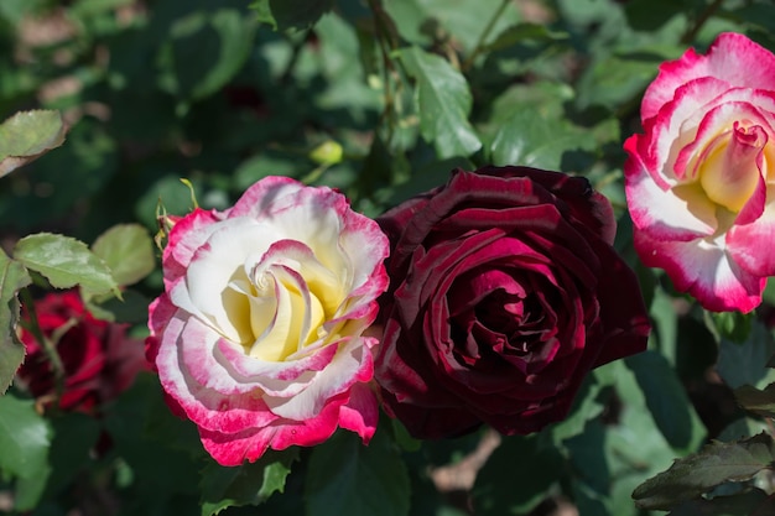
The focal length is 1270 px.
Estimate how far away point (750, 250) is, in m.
0.473
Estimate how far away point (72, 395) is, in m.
0.636
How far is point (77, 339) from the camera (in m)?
0.647
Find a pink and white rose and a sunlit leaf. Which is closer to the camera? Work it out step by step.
Pink and white rose: pixel (270, 321), depth ≈ 46.1 cm
Sunlit leaf: pixel (442, 104), depth ≈ 58.0 cm
Depths: 46.1 < 58.0
Closer to the camera: pink and white rose
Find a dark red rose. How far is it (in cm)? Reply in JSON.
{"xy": [502, 301], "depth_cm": 45.7}
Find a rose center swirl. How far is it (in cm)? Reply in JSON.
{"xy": [285, 301], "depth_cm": 45.2}
